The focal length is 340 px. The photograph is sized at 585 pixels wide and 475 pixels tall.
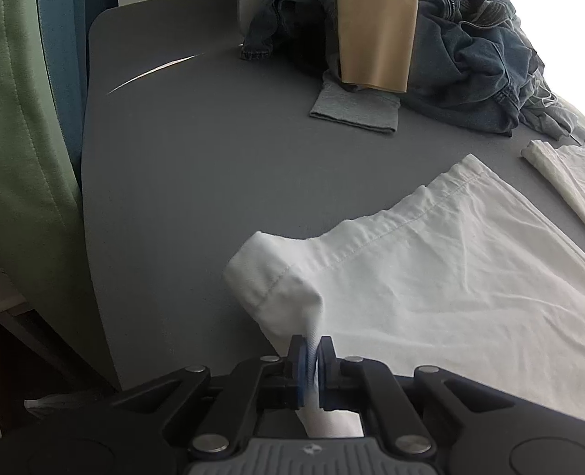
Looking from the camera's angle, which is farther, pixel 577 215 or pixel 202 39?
pixel 202 39

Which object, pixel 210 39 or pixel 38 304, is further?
pixel 210 39

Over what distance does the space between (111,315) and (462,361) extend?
22.0cm

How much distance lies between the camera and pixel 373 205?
0.271m

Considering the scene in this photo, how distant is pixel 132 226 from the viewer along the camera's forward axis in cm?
24.3

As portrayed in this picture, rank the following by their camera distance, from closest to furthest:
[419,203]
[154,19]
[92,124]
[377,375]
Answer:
[377,375] → [419,203] → [92,124] → [154,19]

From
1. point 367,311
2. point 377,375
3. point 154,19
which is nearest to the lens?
point 377,375

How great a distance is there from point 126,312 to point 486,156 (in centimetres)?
39.2

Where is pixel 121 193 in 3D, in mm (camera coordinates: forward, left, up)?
(266, 145, 39)

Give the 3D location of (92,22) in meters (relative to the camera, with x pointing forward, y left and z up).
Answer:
(0.454, 0.366, 0.397)

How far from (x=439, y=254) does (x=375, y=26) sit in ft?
0.907

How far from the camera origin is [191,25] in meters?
0.518

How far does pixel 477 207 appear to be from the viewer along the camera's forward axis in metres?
0.274

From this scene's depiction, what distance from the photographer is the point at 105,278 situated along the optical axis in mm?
213

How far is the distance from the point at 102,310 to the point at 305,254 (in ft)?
0.460

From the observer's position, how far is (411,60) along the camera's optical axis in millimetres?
353

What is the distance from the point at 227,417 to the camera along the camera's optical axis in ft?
0.221

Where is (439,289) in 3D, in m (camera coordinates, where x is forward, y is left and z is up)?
(0.218, -0.100, -0.035)

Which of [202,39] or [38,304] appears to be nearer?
[38,304]

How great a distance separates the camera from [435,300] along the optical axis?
0.211 m

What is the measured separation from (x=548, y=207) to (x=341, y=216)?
0.249 metres

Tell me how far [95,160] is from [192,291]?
0.196 metres

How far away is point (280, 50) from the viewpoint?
0.482 metres
